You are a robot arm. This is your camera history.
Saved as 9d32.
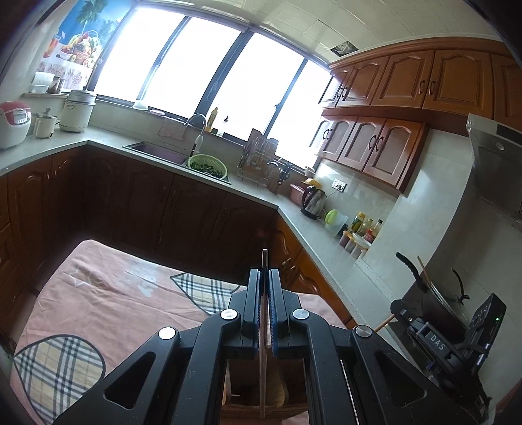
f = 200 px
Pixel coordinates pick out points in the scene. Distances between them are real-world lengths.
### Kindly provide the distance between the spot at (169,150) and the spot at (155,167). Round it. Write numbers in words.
sixty-six centimetres

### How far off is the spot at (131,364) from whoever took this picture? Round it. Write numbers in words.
five centimetres

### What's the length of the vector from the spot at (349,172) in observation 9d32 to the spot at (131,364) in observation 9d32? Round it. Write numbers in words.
one hundred ninety-five centimetres

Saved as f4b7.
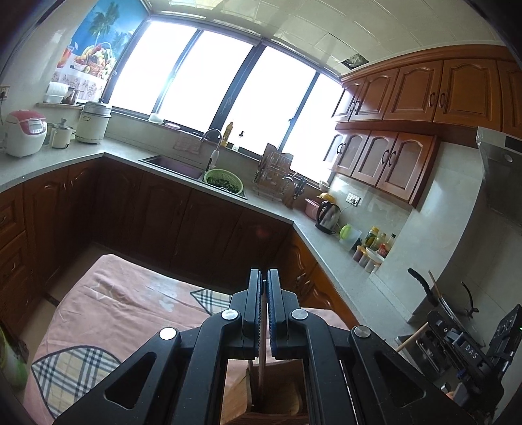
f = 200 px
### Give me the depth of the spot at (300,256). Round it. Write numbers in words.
one hundred thirty-one centimetres

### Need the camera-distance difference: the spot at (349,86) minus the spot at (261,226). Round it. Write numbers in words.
twenty-eight centimetres

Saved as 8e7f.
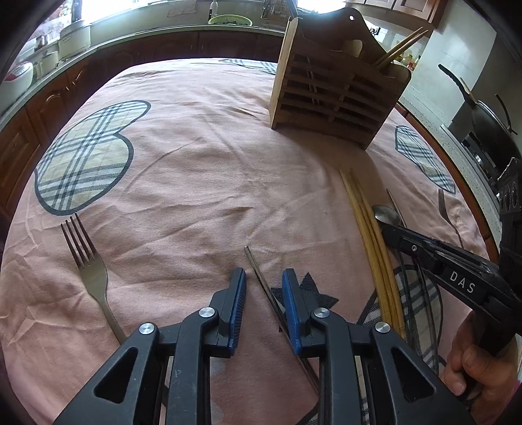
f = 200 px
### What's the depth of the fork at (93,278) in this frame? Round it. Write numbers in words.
eleven centimetres

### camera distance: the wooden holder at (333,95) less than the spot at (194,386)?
no

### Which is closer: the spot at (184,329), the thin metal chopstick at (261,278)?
the spot at (184,329)

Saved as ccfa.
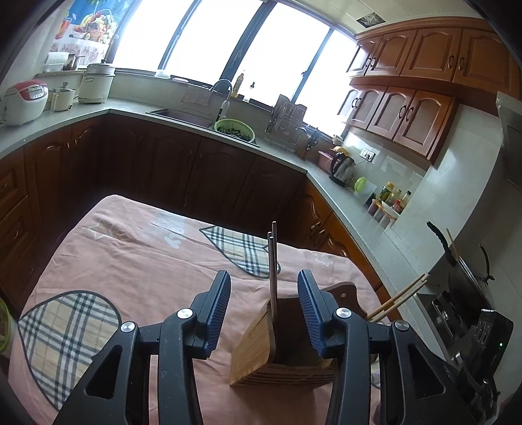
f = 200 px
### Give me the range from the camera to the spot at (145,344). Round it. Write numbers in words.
six centimetres

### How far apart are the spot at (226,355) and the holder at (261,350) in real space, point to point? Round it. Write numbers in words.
eleven centimetres

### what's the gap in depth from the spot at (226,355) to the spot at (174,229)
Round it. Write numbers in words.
seventeen centimetres

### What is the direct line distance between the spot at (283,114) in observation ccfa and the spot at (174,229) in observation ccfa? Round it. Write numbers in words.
one hundred seventy-one centimetres

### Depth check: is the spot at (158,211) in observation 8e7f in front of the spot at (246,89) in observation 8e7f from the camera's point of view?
yes

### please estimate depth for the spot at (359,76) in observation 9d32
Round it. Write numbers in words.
one hundred thirty-seven centimetres

